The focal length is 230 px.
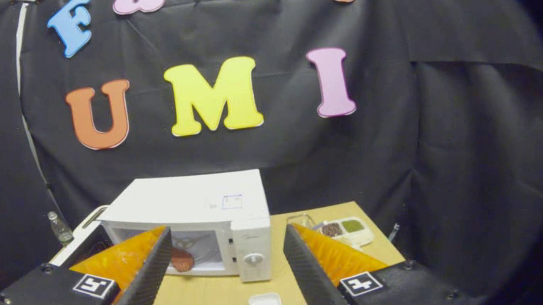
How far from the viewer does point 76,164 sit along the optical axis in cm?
73.4

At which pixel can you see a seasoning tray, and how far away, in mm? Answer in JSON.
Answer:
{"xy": [345, 229], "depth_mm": 711}

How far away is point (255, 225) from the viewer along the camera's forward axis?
0.43 meters

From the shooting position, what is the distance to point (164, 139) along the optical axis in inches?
32.29

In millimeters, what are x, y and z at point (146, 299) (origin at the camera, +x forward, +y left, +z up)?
(72, 51, -80)

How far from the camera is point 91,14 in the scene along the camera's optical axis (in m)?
0.55

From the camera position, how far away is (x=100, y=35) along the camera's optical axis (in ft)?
1.99

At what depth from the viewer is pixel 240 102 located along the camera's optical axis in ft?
2.77

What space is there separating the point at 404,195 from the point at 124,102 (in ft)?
4.75

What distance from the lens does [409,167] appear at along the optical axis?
1.03 meters

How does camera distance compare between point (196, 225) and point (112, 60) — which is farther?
point (112, 60)

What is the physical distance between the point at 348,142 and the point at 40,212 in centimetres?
138.1

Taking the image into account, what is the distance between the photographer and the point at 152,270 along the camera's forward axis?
9.0 centimetres

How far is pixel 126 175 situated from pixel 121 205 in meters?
0.40

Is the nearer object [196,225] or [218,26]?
[196,225]

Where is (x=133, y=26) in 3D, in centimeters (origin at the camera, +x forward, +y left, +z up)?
(64.6, 51.8, 57.6)

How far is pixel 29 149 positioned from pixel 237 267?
0.92 metres

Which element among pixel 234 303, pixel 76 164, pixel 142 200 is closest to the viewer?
pixel 234 303
